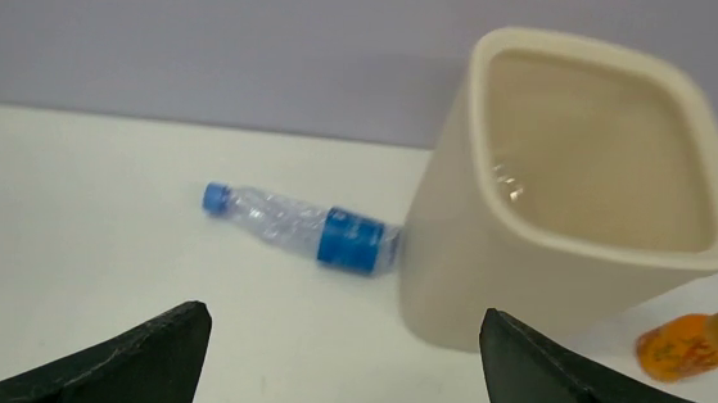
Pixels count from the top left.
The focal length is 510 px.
how much to nudge the hand left or right for the blue-capped bottle
Measure in cm.
Answer: left by 2.1
How far must I push the gripper forward so the fingertips line up with the blue-capped bottle, in cm?
Answer: 27.4
